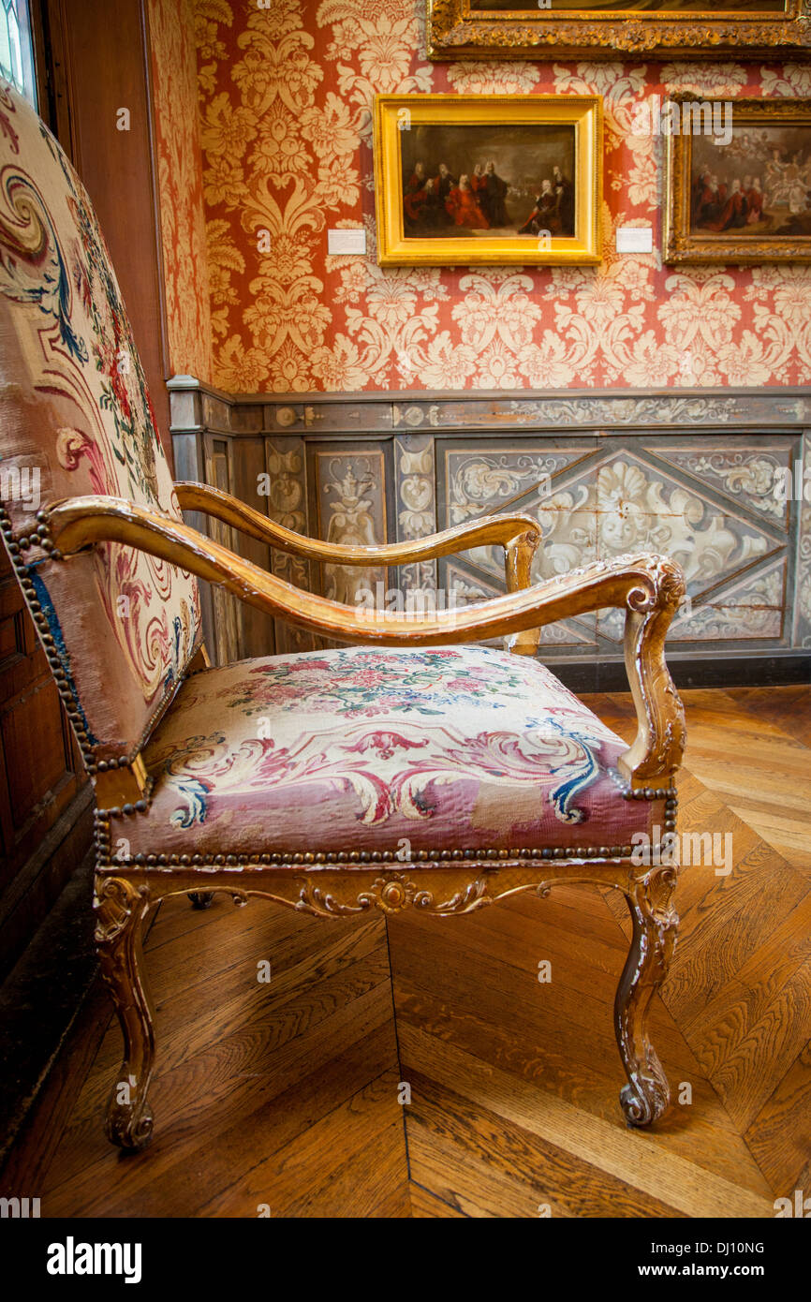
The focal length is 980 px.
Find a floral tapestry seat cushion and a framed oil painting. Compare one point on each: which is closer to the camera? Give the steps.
Floral tapestry seat cushion: at (380, 760), depth: about 103.4 cm
Framed oil painting: at (487, 179), depth: about 268.6 cm
Comparison: 103.4 < 268.6
Closer to the camera: floral tapestry seat cushion
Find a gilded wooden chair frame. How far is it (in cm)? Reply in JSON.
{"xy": [381, 868], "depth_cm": 103.4}
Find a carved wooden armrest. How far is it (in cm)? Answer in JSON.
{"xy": [478, 621], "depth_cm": 97.8}
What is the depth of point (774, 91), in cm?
276.4
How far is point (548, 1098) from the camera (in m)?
1.15
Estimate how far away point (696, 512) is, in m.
2.91
